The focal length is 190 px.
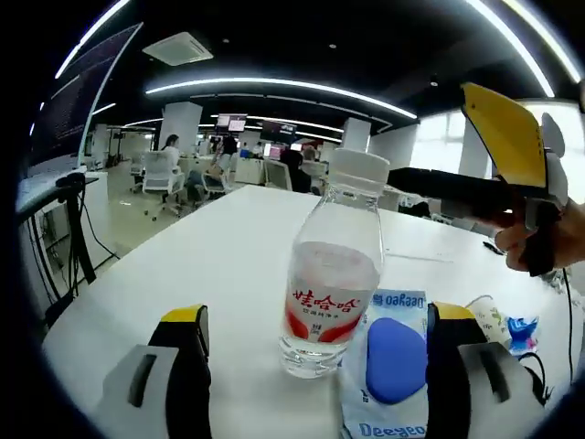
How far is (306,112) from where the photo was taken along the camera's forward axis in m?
5.333

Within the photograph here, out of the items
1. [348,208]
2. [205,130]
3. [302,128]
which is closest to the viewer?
[348,208]

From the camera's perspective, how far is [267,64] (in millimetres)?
2753

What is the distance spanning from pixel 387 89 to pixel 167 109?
5.556 metres

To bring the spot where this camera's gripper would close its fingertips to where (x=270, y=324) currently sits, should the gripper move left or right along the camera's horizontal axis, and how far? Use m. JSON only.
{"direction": "left", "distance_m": 0.043}

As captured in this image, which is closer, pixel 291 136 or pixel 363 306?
pixel 363 306

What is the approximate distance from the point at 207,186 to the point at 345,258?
2826 mm

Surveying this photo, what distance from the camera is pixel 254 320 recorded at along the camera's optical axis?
18.9 cm

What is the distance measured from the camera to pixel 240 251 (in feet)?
1.073

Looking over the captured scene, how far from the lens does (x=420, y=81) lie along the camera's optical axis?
2381 millimetres

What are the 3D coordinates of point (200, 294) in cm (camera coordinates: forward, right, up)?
(20.3, -13.9, -8.5)

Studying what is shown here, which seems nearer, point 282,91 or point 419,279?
point 419,279

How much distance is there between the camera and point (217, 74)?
2871 millimetres

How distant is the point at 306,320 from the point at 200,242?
297 millimetres

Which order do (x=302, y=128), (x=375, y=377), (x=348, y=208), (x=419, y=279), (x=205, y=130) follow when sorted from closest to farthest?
1. (x=348, y=208)
2. (x=375, y=377)
3. (x=419, y=279)
4. (x=205, y=130)
5. (x=302, y=128)

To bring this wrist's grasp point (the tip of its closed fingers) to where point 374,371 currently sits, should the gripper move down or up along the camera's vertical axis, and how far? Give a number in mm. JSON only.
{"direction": "down", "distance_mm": 82}

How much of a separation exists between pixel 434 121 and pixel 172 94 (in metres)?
6.846

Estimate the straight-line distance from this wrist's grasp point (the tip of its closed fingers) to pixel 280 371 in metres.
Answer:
0.084

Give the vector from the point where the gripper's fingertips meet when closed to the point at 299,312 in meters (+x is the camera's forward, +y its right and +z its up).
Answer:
(-0.021, -0.004, 0.001)

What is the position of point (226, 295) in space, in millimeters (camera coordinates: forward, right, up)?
(215, -107, -88)

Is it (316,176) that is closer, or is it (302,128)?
(316,176)

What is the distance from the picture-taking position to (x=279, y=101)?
183.47 inches

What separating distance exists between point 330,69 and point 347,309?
4128mm

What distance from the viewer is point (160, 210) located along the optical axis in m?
2.241

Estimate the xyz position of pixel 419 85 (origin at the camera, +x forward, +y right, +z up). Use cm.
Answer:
(250.4, 202.7, 264.5)

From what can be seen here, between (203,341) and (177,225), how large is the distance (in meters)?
0.381

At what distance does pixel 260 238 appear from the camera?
0.394 m
